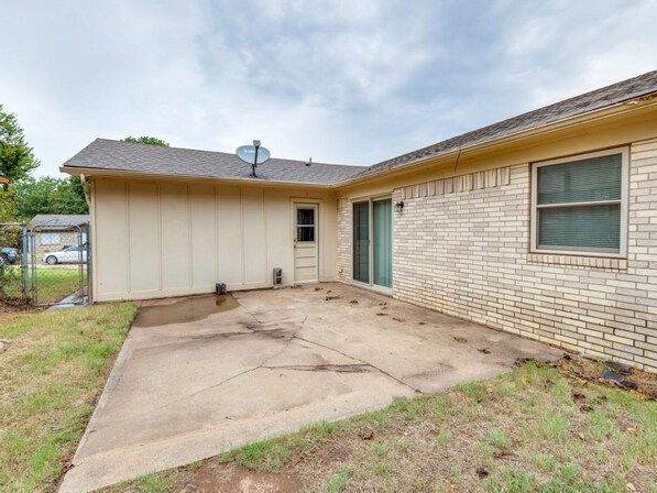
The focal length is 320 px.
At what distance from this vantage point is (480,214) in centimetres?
492

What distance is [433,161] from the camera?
5.26 m

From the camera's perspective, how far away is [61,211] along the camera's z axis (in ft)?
125

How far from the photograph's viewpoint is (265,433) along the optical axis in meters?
2.22

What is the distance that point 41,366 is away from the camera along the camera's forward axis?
324 cm

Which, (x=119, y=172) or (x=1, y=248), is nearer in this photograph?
(x=119, y=172)

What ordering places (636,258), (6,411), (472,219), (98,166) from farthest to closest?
(98,166)
(472,219)
(636,258)
(6,411)

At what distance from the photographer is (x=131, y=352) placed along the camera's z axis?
3.78m

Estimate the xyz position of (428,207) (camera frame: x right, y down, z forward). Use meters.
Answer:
(1.89, -0.74, 5.93)

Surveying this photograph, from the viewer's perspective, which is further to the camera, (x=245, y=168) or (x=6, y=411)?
(x=245, y=168)

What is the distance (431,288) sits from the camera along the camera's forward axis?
19.2ft

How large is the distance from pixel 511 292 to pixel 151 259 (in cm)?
701

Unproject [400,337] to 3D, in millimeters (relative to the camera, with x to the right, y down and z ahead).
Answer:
(971, 1226, 4283)

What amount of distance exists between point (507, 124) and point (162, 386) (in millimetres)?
6069

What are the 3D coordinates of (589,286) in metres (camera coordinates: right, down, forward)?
(2.97, 0.45, 3.61)

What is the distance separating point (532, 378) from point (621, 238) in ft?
5.97

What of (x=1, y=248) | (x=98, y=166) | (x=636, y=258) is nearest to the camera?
(x=636, y=258)

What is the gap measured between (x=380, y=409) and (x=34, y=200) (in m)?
52.6

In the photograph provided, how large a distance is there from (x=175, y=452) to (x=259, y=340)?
2168 mm

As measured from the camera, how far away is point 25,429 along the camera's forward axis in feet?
7.34

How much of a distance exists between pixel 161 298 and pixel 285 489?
6385 mm

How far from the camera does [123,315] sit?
5442 mm

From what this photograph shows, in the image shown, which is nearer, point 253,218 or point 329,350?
point 329,350
